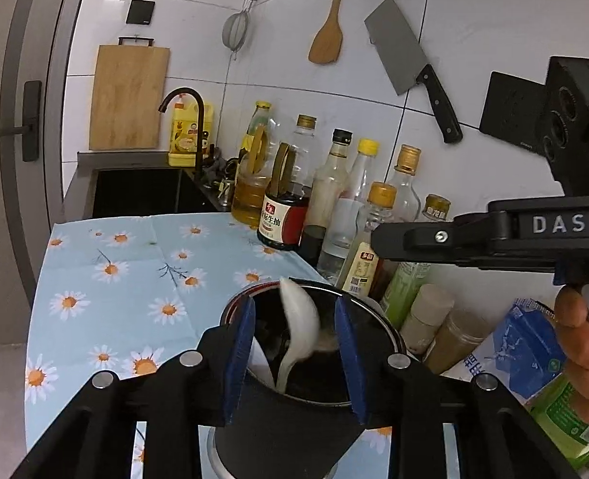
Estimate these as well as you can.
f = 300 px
Looking through the camera, the surface at 218,177 is about 85.4 cm away.
Looking through the camera, the surface at 458,287 is about 37.5 cm away.
Looking through the camera, the surface at 225,138 is about 100.5 cm away.
Looking through the camera, the surface at 461,91 is about 33.3 cm away.
